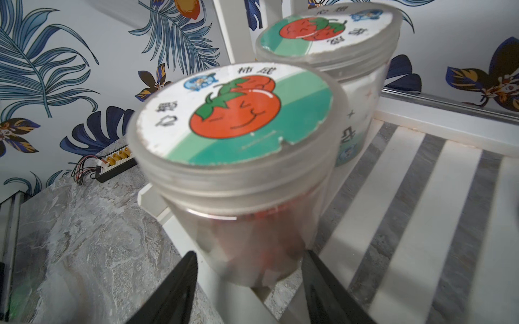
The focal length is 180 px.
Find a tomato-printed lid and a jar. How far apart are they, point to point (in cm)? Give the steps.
Tomato-printed lid: at (224, 117), depth ≈ 7.2 cm
Jar: at (233, 137), depth ≈ 6.3 cm
Difference in the image plane ≈ 0.9 cm
Depth difference = 7.2 - 6.3 = 0.9 cm
Distance = √(difference in the image plane² + depth difference²) = √(0.9² + 0.9²) = 1.3 cm
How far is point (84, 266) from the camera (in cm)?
28.6
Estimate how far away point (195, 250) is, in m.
0.121
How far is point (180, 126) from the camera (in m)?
0.073
